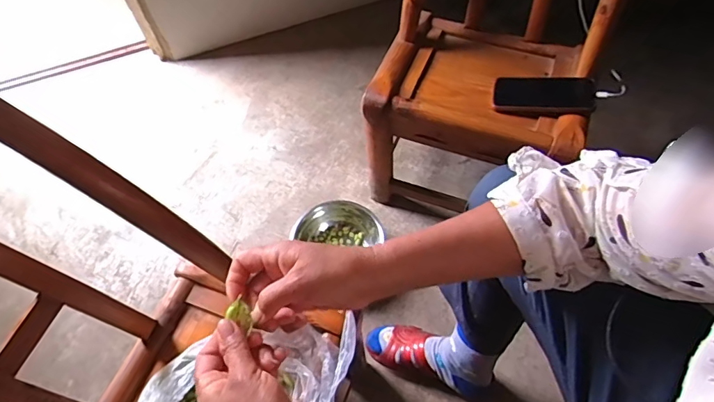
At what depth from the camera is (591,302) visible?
1.567 ft

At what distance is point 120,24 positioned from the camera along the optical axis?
2033 mm

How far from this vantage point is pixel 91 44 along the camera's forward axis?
2.094m

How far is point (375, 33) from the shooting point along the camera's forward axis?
152.7 cm

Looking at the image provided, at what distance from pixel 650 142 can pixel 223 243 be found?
111.4 cm

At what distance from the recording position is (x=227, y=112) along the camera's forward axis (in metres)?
1.275

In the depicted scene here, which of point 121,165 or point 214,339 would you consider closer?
point 214,339

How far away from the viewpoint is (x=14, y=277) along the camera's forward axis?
46.8cm

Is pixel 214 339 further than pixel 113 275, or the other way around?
pixel 113 275

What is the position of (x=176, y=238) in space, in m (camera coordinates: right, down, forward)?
(-0.221, 0.046, 0.569)

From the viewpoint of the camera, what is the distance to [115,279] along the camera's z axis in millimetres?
1026

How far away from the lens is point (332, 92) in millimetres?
1287

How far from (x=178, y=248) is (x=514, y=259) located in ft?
1.293

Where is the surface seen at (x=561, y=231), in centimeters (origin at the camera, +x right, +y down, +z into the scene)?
(17.6, 2.6, 39.9)

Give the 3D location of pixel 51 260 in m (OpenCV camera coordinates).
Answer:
(-0.703, 0.137, 1.071)

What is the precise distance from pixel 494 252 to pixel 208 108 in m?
1.069

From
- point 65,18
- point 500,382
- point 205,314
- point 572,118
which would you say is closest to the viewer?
point 205,314

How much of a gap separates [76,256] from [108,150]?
0.292 m

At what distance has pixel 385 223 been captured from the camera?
1.071 metres

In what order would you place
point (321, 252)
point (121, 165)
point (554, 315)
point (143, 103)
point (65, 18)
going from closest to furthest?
point (321, 252)
point (554, 315)
point (121, 165)
point (143, 103)
point (65, 18)

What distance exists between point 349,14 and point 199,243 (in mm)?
1140

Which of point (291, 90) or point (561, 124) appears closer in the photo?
point (561, 124)

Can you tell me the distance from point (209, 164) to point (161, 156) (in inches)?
5.05
